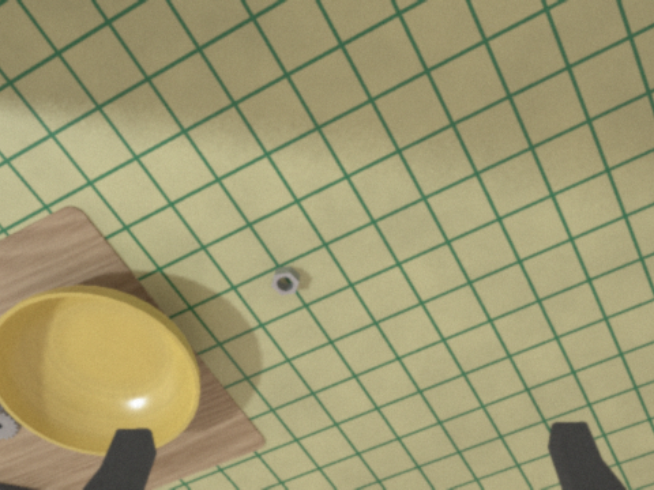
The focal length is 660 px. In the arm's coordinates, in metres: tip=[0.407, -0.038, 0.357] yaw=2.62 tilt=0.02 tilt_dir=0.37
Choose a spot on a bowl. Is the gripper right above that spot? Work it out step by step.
Bowl: pixel (91, 368)
Where the gripper would land: (358, 60)
Offset right in the image ≈ -0.191 m
Offset up in the image ≈ -0.211 m
Image right, in the arm's axes = (cos(yaw), sin(yaw)) = (cos(2.62), sin(2.62)) = (-0.867, 0.498)
Image up, in the arm's axes = (-sin(yaw), cos(yaw)) = (-0.498, -0.867)
Move = offset right × image right + offset up × image up = -0.191 × (-0.867, 0.498) + (-0.211) × (-0.498, -0.867) = (0.271, 0.088) m
Target = tip + move = (0.407, -0.038) + (0.271, 0.088) = (0.678, 0.050) m
Distance to move = √(0.271² + 0.088²) = 0.285 m
Lined up (within 0.02 m)? 0.285 ≥ 0.02, so no
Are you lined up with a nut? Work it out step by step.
Nut: pixel (285, 274)
Where the gripper would land: (358, 60)
Offset right in the image ≈ -0.049 m
Offset up in the image ≈ -0.133 m
Image right, in the arm's axes = (cos(yaw), sin(yaw)) = (cos(2.62), sin(2.62)) = (-0.867, 0.498)
Image up, in the arm's axes = (-sin(yaw), cos(yaw)) = (-0.498, -0.867)
Move = offset right × image right + offset up × image up = -0.049 × (-0.867, 0.498) + (-0.133) × (-0.498, -0.867) = (0.109, 0.091) m
Target = tip + move = (0.407, -0.038) + (0.109, 0.091) = (0.516, 0.053) m
Distance to move = √(0.109² + 0.091²) = 0.142 m
Lined up (within 0.02 m)? 0.142 ≥ 0.02, so no
